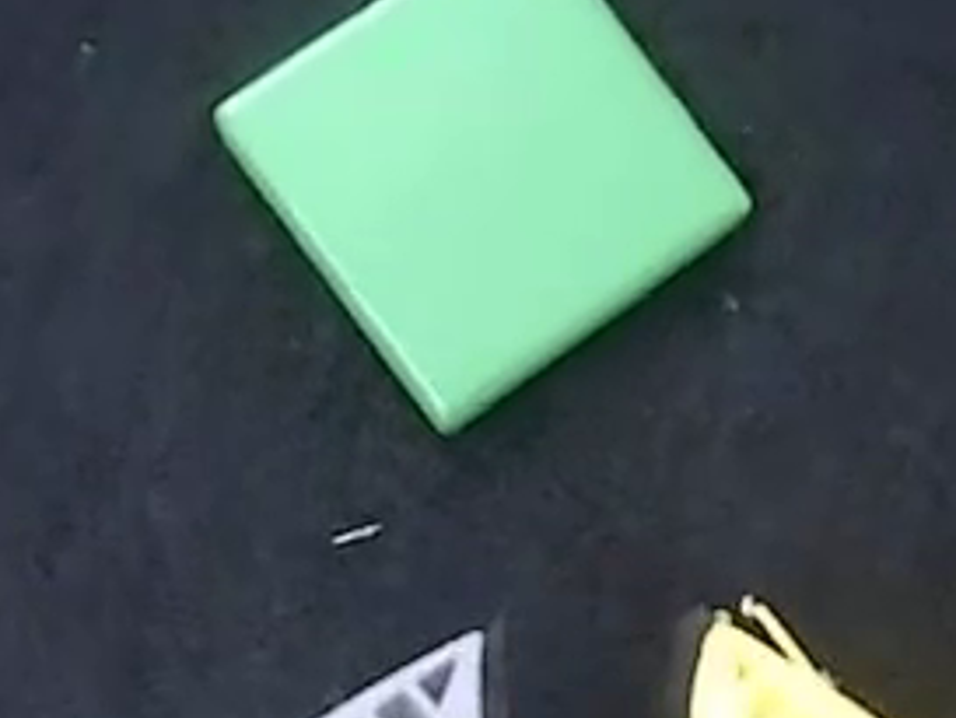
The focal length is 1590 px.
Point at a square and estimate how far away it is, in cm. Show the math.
Position in the image: (488, 162)
Endpoints: (365, 4), (602, 326)
Size in pixels = √((602 − 365)² + (326 − 4)²) = 400 px
True size ≈ 3.6 cm
Distance = focal length × true size ÷ size in pixels = 1590 × 3.6 ÷ 400 = 14.3 cm
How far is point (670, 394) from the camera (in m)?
0.149
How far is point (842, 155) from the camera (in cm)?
15.3
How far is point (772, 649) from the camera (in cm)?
14.8
